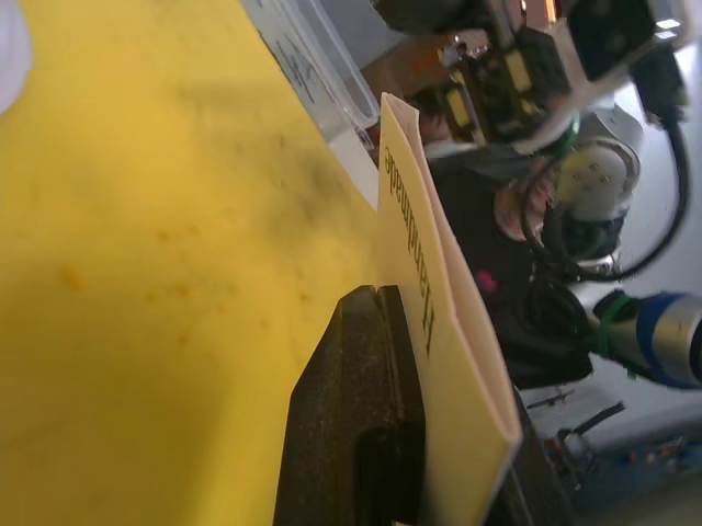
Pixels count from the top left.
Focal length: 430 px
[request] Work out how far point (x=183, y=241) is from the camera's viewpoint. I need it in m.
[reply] 0.174 m, roughly.
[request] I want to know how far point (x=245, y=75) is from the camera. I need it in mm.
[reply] Its depth is about 315 mm.
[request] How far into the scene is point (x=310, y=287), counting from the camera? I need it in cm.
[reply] That's 24.9 cm.
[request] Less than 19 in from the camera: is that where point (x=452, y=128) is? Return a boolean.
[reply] true
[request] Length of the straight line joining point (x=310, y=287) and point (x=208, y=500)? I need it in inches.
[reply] It comes to 5.3 in.
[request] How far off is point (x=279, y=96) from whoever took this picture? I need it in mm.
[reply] It's roughly 355 mm from the lens.
